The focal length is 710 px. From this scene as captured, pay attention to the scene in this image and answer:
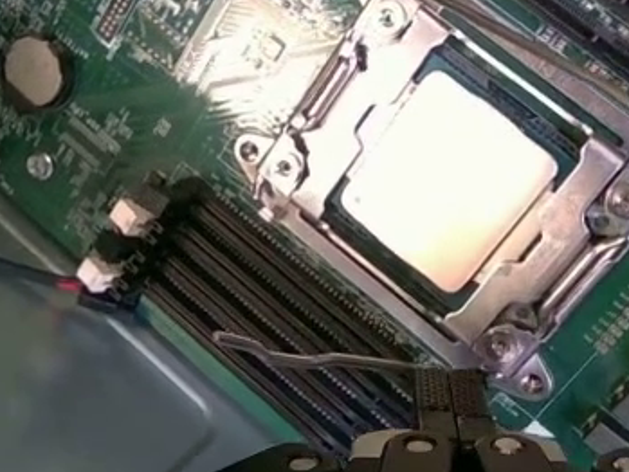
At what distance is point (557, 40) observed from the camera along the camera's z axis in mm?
153

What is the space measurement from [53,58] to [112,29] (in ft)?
0.062

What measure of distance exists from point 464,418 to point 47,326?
12.1 cm

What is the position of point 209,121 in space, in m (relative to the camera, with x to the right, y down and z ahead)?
(-0.028, -0.031, 0.194)

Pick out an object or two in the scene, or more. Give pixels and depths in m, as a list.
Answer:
- CPU socket (460, 188): 0.163 m

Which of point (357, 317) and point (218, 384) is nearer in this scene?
point (357, 317)

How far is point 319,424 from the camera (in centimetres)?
19.7

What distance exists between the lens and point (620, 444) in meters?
0.163

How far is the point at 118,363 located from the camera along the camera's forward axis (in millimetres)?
204

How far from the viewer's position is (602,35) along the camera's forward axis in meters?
0.145

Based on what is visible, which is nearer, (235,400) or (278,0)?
(278,0)

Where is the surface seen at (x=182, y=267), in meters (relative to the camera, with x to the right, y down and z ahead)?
(-0.036, 0.008, 0.201)

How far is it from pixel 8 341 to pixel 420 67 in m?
0.123

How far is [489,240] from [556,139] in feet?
0.092

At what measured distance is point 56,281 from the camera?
8.16 inches

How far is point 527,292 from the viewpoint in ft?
0.535

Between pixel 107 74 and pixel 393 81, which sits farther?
pixel 107 74

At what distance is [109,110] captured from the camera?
0.206 m
